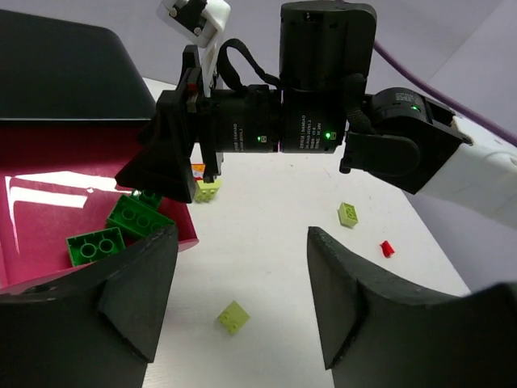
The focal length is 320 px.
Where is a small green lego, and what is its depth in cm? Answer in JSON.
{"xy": [234, 317], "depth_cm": 41.2}
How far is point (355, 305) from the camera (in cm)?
7.8
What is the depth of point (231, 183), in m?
0.620
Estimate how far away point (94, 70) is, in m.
0.361
